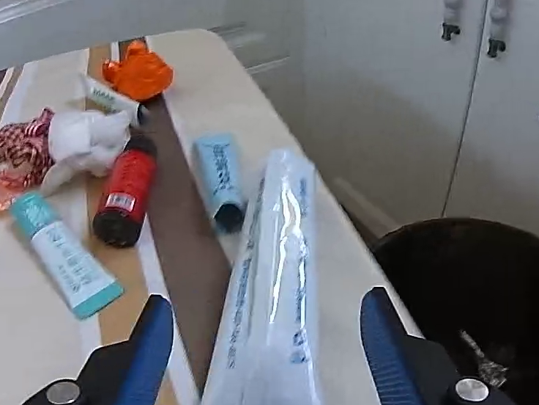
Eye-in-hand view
**Question:** What's the red bottle @ (119, 221)'s width?
A. 1.2 cm
B. 2.2 cm
**Answer:** B. 2.2 cm

**Question:** What's the z-distance of the red bottle @ (119, 221) from the camera?
A. 13.8 cm
B. 27.6 cm
C. 19.5 cm
**Answer:** C. 19.5 cm

